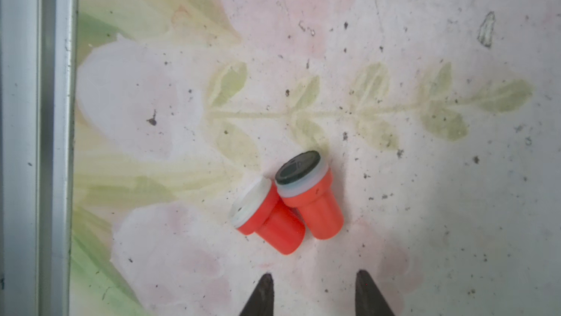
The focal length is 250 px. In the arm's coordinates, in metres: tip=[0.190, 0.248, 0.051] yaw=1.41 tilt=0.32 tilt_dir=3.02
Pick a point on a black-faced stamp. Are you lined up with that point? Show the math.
Black-faced stamp: at (313, 207)
Spot straight below the gripper: (314, 231)
Offset right in the picture ≈ 0.001 m
Offset up in the picture ≈ 0.020 m
Picture right, in the arm's axes = (cos(yaw), sin(yaw)) = (cos(1.41), sin(1.41)) = (0.160, 0.987)
Picture up, in the arm's axes = (-sin(yaw), cos(yaw)) = (-0.987, 0.160)
Move = offset right × picture right + offset up × picture up = 0.001 × (0.160, 0.987) + 0.020 × (-0.987, 0.160) = (-0.020, 0.004) m
Goal = tip + move = (0.190, 0.248) + (-0.020, 0.004) = (0.170, 0.252) m
Length of the move = √((-0.020)² + 0.004²) = 0.02040 m
Lined up (within 0.02 m)? 0.02040 ≥ 0.02, so no
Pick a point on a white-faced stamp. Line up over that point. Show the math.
White-faced stamp: at (266, 220)
Spot straight below the gripper: (314, 231)
Offset right in the picture ≈ -0.021 m
Offset up in the picture ≈ 0.015 m
Picture right, in the arm's axes = (cos(yaw), sin(yaw)) = (cos(1.41), sin(1.41)) = (0.160, 0.987)
Picture up, in the arm's axes = (-sin(yaw), cos(yaw)) = (-0.987, 0.160)
Move = offset right × picture right + offset up × picture up = -0.021 × (0.160, 0.987) + 0.015 × (-0.987, 0.160) = (-0.018, -0.018) m
Goal = tip + move = (0.190, 0.248) + (-0.018, -0.018) = (0.172, 0.230) m
Length of the move = √((-0.018)² + (-0.018)²) = 0.025 m
Lined up to begin with (within 0.02 m)? 0.025 ≥ 0.02, so no
